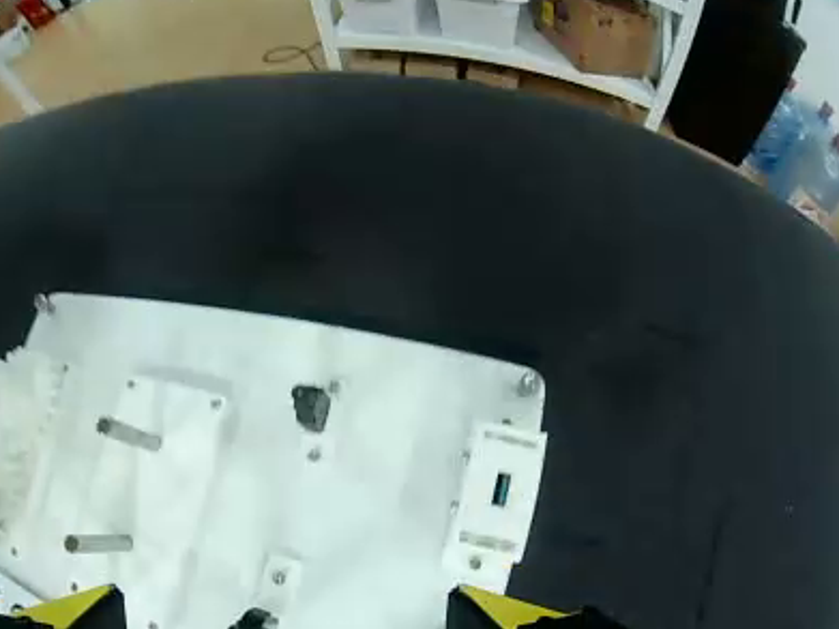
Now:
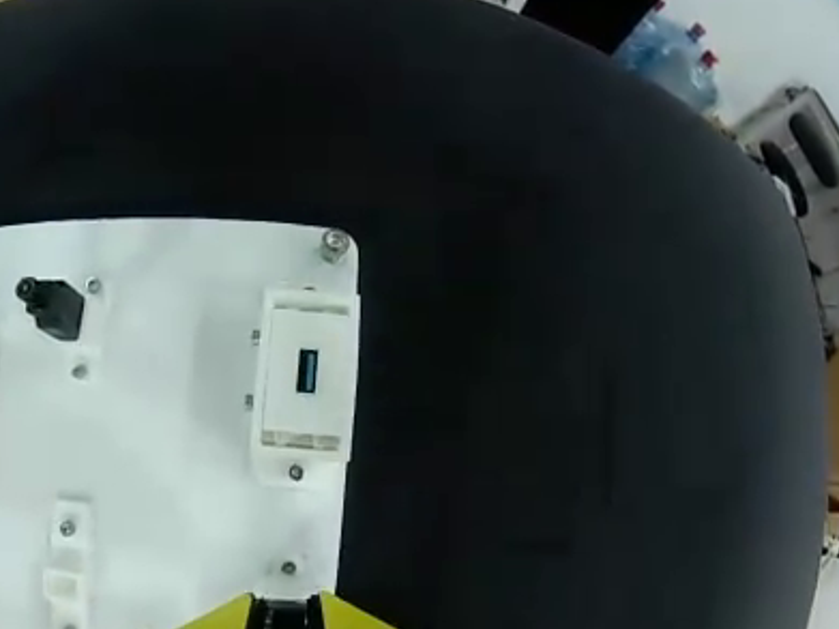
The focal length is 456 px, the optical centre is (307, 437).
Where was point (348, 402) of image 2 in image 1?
[527, 517]
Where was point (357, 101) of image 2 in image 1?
[548, 246]
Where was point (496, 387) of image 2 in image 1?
[635, 514]
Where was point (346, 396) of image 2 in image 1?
[526, 512]
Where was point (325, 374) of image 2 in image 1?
[513, 494]
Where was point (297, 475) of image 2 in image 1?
[475, 566]
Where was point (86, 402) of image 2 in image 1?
[314, 481]
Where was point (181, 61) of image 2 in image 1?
[399, 183]
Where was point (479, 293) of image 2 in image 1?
[632, 432]
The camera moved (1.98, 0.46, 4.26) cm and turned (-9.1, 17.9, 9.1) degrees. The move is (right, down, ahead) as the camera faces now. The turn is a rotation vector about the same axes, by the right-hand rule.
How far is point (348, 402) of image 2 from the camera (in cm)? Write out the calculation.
Same point in image 1: (527, 517)
Lens distortion: too large to triangulate
Depth ≈ 12.7 cm
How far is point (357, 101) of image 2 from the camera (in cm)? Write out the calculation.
Same point in image 1: (548, 246)
Lens distortion: too large to triangulate
Depth ≈ 16.2 cm
